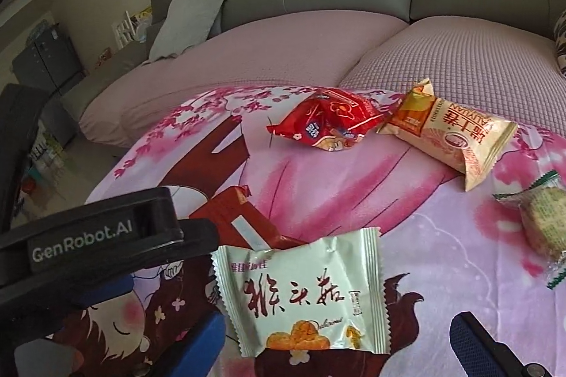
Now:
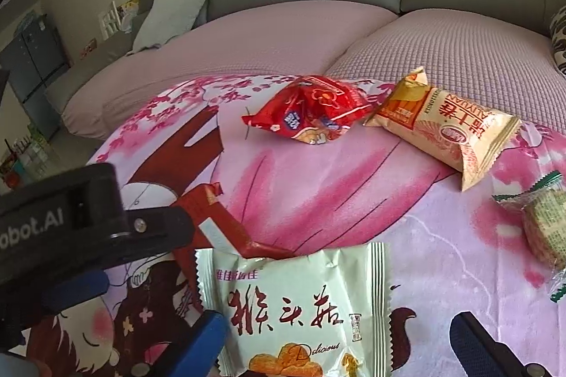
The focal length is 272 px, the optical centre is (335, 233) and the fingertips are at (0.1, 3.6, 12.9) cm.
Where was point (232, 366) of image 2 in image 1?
[250, 347]
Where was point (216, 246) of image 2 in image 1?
[246, 240]
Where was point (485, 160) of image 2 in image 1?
[486, 163]
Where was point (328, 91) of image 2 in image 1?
[344, 103]
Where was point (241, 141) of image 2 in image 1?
[265, 148]
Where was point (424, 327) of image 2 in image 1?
[430, 309]
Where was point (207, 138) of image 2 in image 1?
[233, 145]
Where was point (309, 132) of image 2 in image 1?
[327, 140]
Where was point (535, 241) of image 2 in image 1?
[532, 235]
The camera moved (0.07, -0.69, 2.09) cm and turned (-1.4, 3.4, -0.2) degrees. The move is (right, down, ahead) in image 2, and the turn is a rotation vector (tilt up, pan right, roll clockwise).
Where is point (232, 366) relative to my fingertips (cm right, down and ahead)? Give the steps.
Match in image 1: (250, 347)
Lens distortion: too large to triangulate
Depth ≈ 11.1 cm
Right of the camera ≈ -4.9 cm
Down from the camera ≈ 6.3 cm
Offset = (right, down, depth) - fingertips = (-4.9, 6.3, 11.1) - (0.1, 3.6, 12.9) = (-5.0, 2.7, -1.8) cm
Between the fingers? no
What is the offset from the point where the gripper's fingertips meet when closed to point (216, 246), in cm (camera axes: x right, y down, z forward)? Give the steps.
Match in image 1: (246, 240)
Lens distortion: too large to triangulate
Depth ≈ 12.9 cm
Right of the camera ≈ -6.1 cm
Down from the camera ≈ 0.7 cm
Offset = (right, down, depth) - fingertips = (-6.1, 0.7, 12.9) - (0.1, 3.6, 12.9) = (-6.2, -2.9, 0.0) cm
Between the fingers? no
